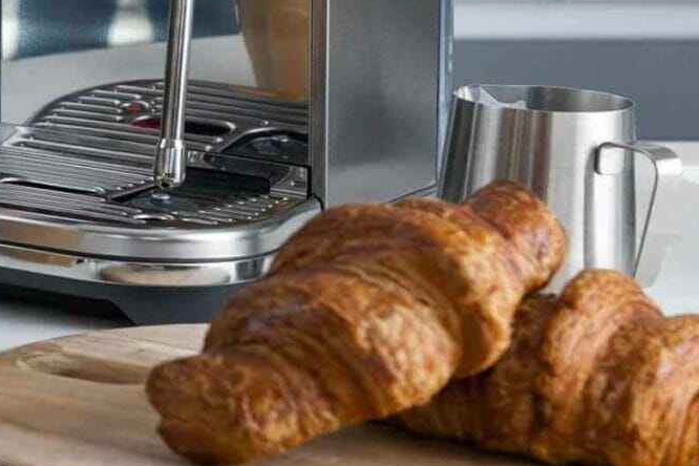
Estimate the croissant at pixel 359,321's real width, not how big it looks in the image.
Answer: 0.071 m
Estimate the actual length of the croissant at pixel 359,321.
Answer: 0.153 m
